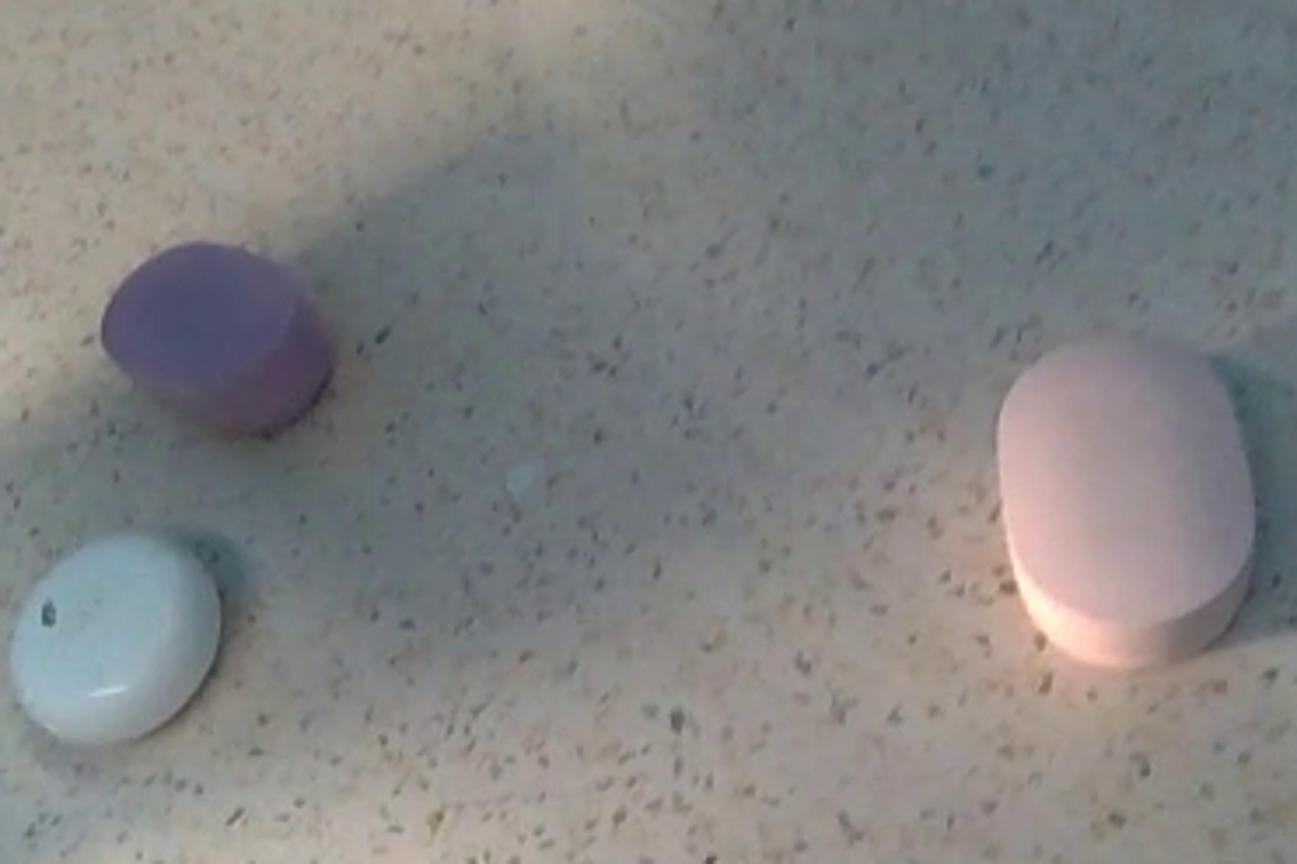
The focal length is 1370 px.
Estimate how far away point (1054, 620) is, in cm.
23.3
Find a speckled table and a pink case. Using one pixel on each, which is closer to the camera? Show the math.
Speckled table: at (676, 124), depth ≈ 34.4 cm
Pink case: at (1127, 501), depth ≈ 22.9 cm
Comparison: 22.9 < 34.4
Closer: pink case
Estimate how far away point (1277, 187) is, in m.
0.279
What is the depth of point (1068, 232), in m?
0.290
